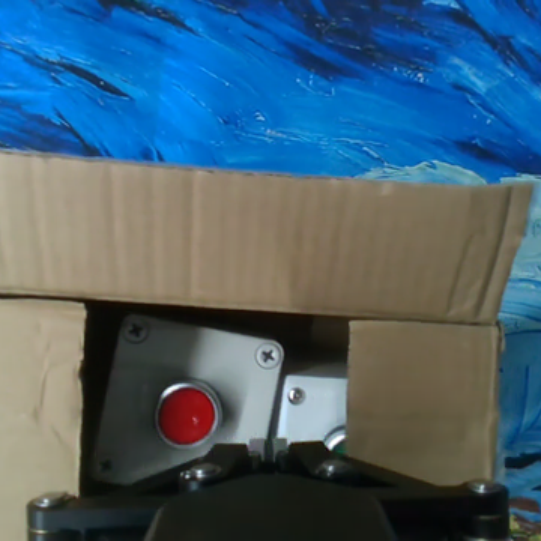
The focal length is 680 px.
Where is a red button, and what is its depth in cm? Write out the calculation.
Position in the image: (188, 412)
Edge pixels: (187, 386), (187, 444)
Size in the image = 444 - 386 = 58 px
True size: about 2.4 cm
Distance = focal length * true size / size in the image = 680 * 2.4 / 58 = 28.1 cm
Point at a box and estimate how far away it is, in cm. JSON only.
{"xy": [68, 233], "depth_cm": 23.0}
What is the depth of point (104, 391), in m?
0.302
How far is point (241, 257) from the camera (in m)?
0.236
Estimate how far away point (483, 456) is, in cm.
25.4
